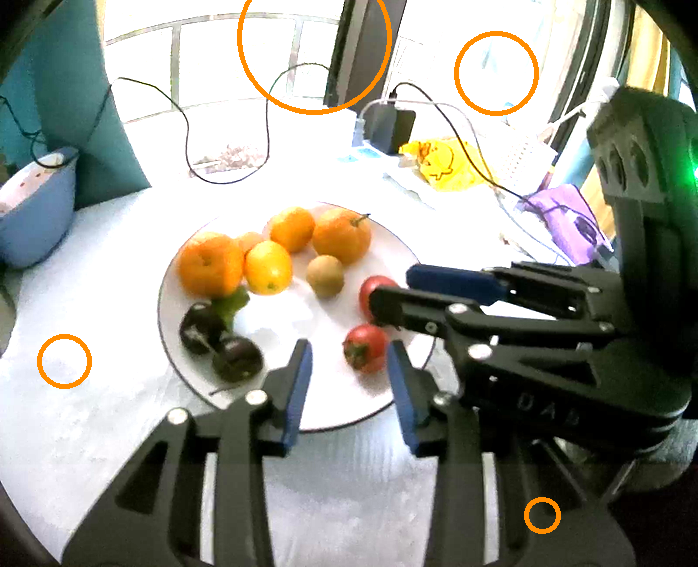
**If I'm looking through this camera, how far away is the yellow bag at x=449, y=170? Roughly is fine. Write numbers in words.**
twenty-eight centimetres

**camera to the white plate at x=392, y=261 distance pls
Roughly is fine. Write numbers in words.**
twenty centimetres

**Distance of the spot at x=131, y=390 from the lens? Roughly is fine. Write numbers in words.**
eleven centimetres

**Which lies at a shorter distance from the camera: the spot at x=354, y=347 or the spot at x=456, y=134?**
the spot at x=354, y=347

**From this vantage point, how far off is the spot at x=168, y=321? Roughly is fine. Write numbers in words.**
twelve centimetres

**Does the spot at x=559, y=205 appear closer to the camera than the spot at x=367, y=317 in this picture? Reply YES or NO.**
NO

